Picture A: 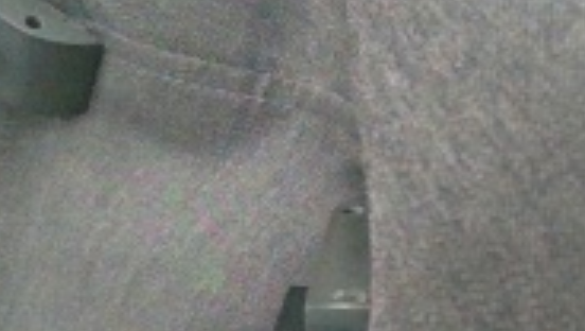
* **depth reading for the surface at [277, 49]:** 0.128 m
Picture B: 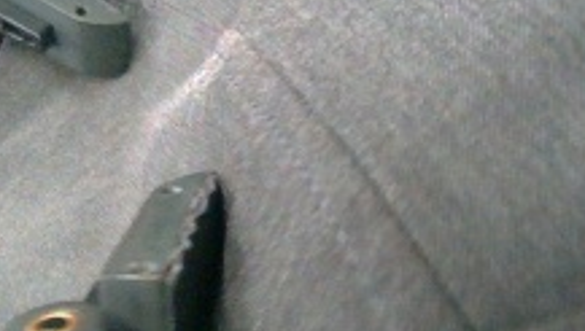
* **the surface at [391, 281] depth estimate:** 0.070 m
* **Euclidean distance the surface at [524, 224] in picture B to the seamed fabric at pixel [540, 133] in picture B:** 0.011 m
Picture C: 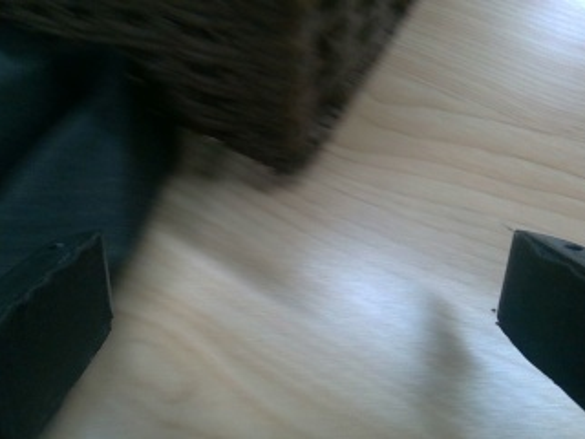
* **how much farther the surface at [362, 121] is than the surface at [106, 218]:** 0.047 m
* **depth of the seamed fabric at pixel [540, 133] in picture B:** 0.067 m
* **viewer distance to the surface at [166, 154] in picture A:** 0.139 m
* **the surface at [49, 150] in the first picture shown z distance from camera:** 0.151 m
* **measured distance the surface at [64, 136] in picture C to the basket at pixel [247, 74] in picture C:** 0.061 m
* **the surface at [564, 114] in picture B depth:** 0.066 m
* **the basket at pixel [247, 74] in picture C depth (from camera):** 0.102 m
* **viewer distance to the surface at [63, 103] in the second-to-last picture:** 0.175 m
